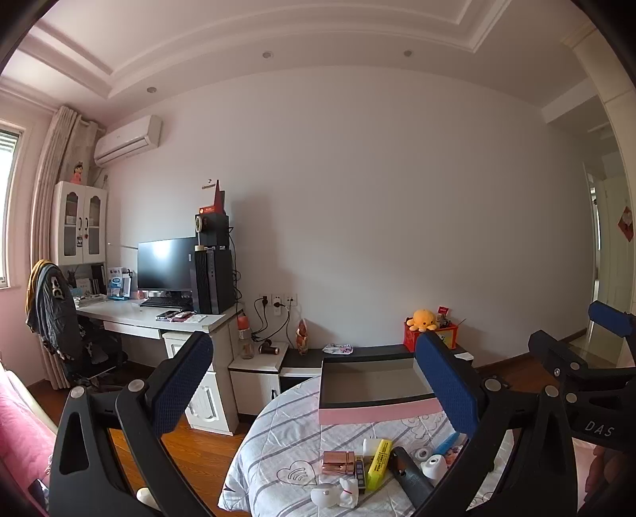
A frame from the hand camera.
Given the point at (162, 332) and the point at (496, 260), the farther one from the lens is the point at (496, 260).
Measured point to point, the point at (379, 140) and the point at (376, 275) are 96 cm apart.
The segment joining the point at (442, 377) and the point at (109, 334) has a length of 208 cm.
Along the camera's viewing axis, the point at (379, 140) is 155 cm out.
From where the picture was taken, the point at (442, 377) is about 8 cm away.
